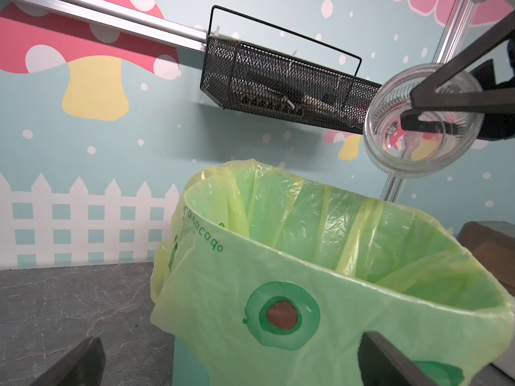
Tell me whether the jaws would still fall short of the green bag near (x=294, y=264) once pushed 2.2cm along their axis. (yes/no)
yes
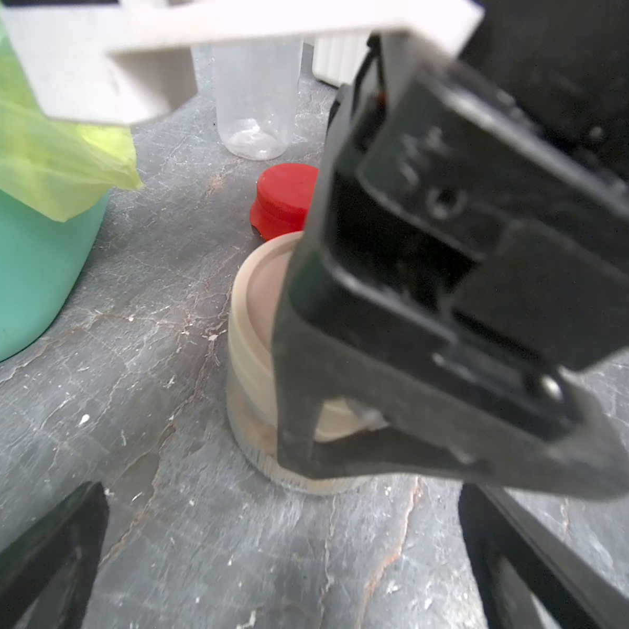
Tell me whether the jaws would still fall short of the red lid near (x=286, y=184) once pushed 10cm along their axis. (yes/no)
yes
